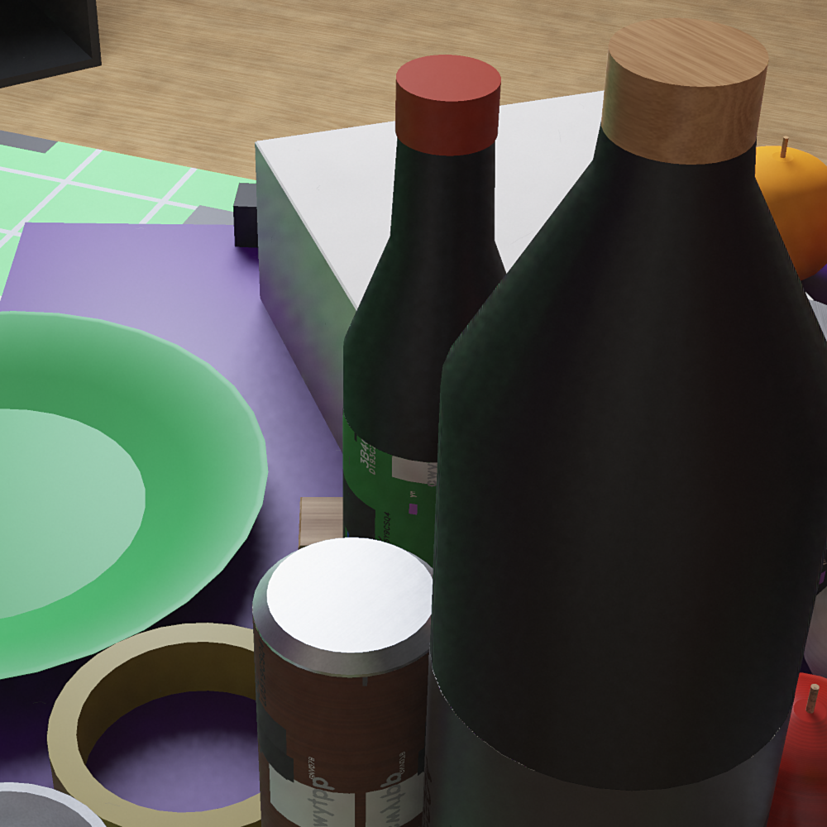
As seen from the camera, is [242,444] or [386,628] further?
[242,444]

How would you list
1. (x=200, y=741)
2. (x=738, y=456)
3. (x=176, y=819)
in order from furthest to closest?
(x=200, y=741), (x=176, y=819), (x=738, y=456)

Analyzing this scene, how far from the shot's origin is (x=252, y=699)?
0.619m

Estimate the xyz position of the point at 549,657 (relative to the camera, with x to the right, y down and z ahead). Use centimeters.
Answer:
(2.9, 5.1, 37.0)

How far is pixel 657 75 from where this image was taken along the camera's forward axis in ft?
1.052

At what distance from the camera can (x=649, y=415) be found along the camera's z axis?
13.32 inches

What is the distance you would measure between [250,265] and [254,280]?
0.014 m

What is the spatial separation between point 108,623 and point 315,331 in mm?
171

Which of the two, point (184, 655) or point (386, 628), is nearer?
point (386, 628)

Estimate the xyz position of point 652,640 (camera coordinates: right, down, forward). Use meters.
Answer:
(0.049, 0.047, 0.360)

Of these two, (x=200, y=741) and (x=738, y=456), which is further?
(x=200, y=741)

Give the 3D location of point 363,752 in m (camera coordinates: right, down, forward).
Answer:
(-0.013, 0.090, 0.466)

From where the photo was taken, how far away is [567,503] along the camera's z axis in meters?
0.345

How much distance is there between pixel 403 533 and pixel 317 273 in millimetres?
184

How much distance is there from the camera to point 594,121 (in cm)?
79.9

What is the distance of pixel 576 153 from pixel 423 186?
282 mm

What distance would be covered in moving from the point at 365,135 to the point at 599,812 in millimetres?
450

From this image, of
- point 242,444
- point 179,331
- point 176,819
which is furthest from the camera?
point 179,331

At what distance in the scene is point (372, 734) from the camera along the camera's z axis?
18.23 inches

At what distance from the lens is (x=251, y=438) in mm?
706

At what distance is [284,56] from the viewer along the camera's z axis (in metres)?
2.421

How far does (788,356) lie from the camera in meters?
0.346
